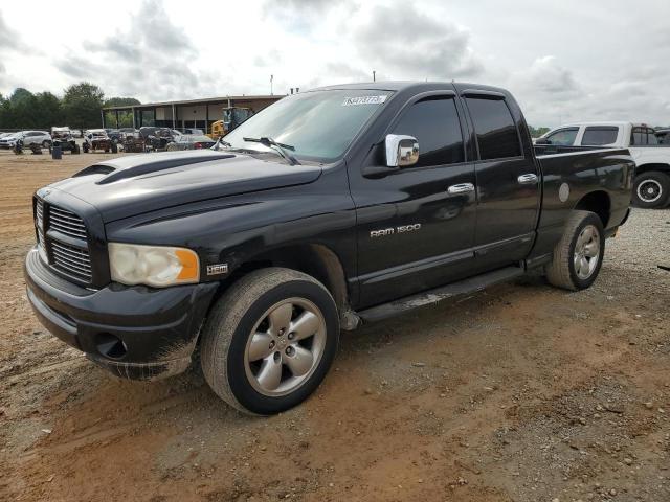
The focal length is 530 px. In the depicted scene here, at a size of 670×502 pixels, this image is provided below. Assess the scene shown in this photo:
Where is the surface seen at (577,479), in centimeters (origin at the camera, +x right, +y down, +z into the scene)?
(114, 108, 250)

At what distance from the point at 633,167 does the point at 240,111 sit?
28.3 metres

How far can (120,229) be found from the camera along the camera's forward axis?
2.54 metres

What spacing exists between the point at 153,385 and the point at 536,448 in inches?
89.9

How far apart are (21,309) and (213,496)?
10.1 ft

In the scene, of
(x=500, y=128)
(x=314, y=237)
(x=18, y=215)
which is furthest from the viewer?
(x=18, y=215)

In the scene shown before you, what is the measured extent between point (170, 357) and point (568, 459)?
2046 millimetres

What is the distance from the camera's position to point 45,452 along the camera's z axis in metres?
2.71

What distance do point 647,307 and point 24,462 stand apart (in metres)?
4.94

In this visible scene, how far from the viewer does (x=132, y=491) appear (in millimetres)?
2434

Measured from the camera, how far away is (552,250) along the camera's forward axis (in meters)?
4.98

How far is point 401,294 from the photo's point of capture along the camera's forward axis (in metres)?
3.65

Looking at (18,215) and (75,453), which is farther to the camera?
(18,215)

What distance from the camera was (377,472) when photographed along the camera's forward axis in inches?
101

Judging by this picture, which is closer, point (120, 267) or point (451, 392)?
point (120, 267)

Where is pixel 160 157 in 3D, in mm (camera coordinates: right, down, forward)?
(-1128, -607, 3445)

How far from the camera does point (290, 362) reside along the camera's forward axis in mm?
2996

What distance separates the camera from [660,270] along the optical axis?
613cm

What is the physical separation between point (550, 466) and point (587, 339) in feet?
6.02

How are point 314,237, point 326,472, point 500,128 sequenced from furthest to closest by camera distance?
point 500,128, point 314,237, point 326,472

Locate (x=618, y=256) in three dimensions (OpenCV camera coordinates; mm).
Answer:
(3631, 74, 6824)

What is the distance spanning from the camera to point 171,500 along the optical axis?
237cm

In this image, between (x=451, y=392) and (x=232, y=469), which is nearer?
(x=232, y=469)
